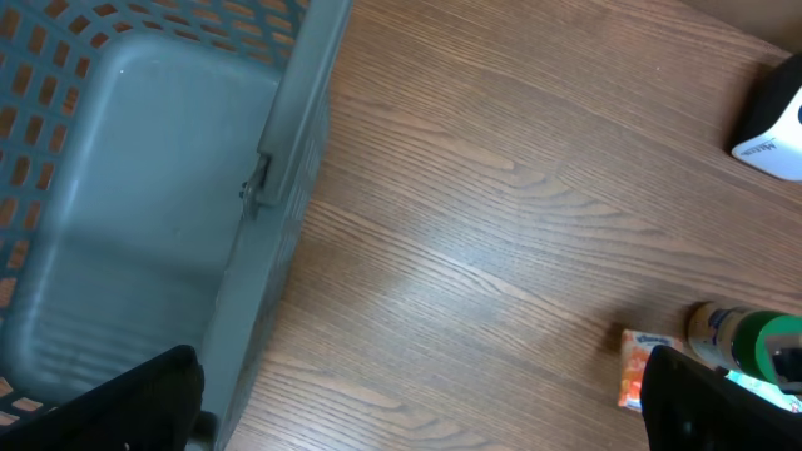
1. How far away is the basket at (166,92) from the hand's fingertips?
427 mm
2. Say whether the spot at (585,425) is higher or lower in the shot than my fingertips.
lower
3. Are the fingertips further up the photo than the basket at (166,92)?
no
